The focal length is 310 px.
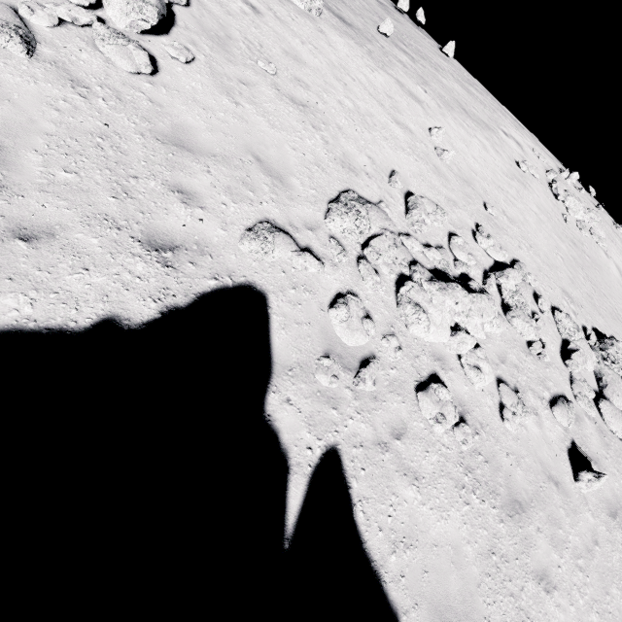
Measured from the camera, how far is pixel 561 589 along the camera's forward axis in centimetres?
574

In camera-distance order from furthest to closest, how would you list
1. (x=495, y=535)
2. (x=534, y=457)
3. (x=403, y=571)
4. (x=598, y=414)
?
(x=598, y=414) > (x=534, y=457) > (x=495, y=535) > (x=403, y=571)

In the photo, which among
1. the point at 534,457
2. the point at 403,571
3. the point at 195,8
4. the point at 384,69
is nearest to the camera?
the point at 403,571

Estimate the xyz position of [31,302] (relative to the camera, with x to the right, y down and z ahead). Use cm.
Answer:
(-305, -9, 340)

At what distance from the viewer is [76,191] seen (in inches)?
164

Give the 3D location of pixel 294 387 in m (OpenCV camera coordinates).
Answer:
(-0.24, 1.13, 4.62)

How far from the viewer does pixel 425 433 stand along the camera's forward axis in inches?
219

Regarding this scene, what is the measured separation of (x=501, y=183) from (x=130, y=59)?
13.8 meters

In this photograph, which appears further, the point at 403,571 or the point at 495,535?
the point at 495,535

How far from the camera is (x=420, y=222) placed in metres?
8.12

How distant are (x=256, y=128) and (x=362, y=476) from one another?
7.06 meters

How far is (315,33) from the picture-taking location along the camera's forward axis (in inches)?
425

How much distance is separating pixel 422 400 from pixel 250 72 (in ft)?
28.0

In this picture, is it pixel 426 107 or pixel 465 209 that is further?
pixel 426 107

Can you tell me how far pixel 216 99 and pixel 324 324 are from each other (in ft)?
17.4

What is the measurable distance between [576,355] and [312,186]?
9.44 metres

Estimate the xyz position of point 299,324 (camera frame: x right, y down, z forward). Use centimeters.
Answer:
(-18, 22, 514)

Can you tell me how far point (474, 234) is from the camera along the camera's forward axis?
1001 centimetres

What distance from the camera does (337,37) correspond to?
11.6 meters

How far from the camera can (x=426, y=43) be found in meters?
17.3

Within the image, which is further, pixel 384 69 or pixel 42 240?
pixel 384 69

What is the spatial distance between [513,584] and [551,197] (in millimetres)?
17470

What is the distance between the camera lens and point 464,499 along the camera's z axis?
17.8 ft
